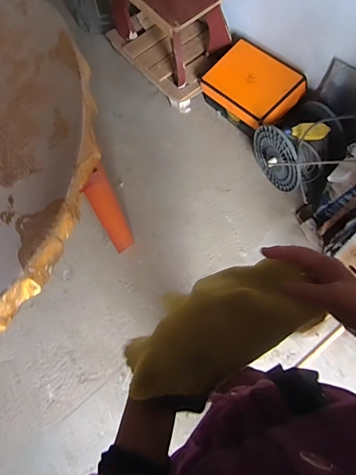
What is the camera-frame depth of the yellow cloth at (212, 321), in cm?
43.3
